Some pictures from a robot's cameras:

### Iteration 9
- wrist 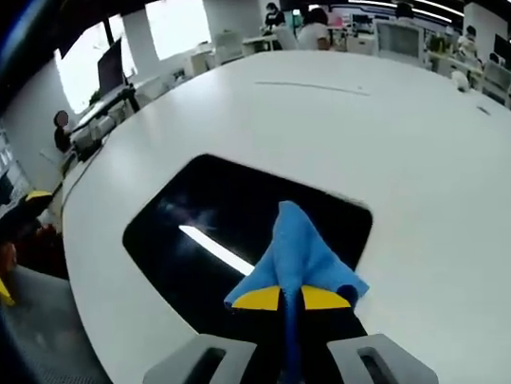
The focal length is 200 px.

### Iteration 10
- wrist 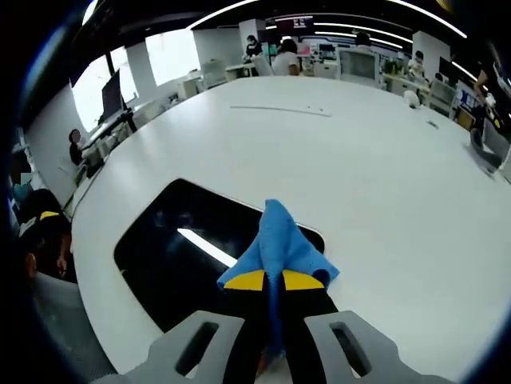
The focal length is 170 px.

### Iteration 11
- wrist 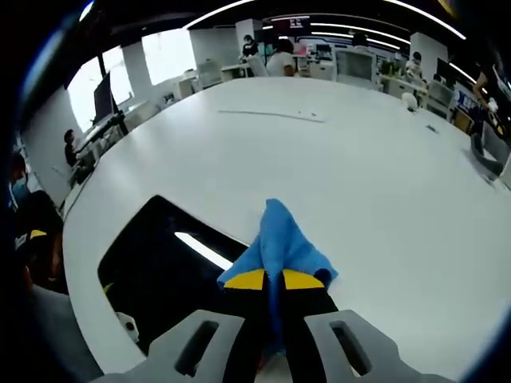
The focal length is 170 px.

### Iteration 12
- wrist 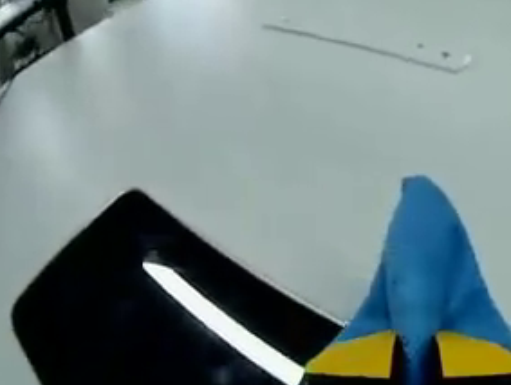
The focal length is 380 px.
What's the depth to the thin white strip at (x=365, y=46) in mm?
417 mm, roughly.
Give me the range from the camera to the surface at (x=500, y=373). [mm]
The camera is 73 mm from the surface at (x=500, y=373).
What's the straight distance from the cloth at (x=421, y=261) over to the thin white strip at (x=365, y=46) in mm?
Around 373 mm, point to point.
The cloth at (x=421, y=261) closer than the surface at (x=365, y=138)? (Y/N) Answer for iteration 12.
Y
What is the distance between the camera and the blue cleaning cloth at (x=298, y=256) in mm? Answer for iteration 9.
Approximately 111 mm.
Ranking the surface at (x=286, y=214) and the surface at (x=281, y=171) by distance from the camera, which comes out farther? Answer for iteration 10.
The surface at (x=281, y=171), by depth.
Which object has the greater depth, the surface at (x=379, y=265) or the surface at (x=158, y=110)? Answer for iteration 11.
I'd go with the surface at (x=158, y=110).
